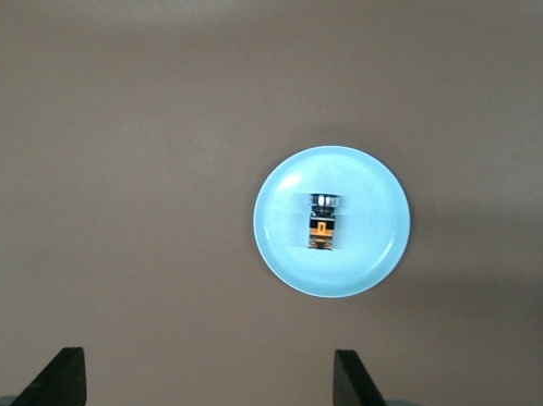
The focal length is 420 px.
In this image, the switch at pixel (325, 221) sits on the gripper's right.
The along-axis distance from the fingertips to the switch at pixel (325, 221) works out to 34 cm.
